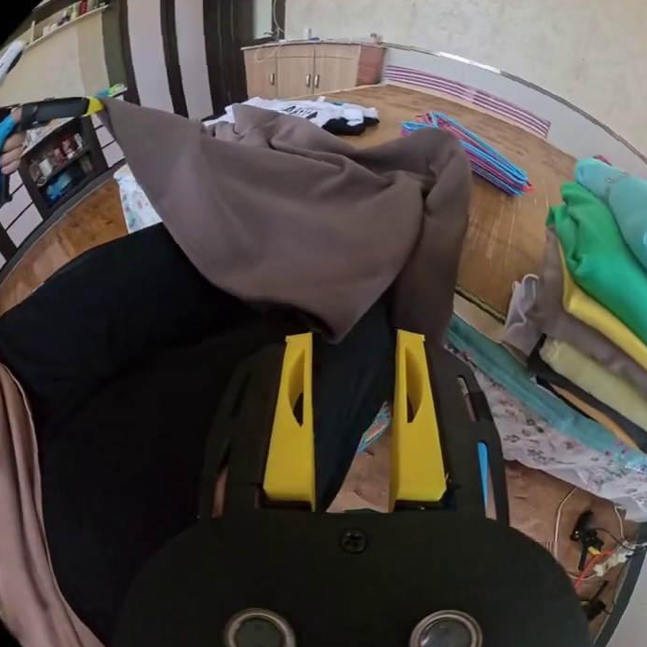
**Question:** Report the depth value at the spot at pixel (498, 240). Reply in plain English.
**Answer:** Looking through the camera, the spot at pixel (498, 240) is about 0.41 meters away.

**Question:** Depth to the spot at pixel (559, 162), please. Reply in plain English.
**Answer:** The spot at pixel (559, 162) appears at a camera distance of 0.93 meters.

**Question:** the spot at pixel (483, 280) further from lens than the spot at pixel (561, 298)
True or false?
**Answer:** true

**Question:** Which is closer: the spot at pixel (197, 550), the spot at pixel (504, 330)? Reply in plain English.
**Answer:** Between the spot at pixel (197, 550) and the spot at pixel (504, 330), the one that comes first in depth is the spot at pixel (197, 550).

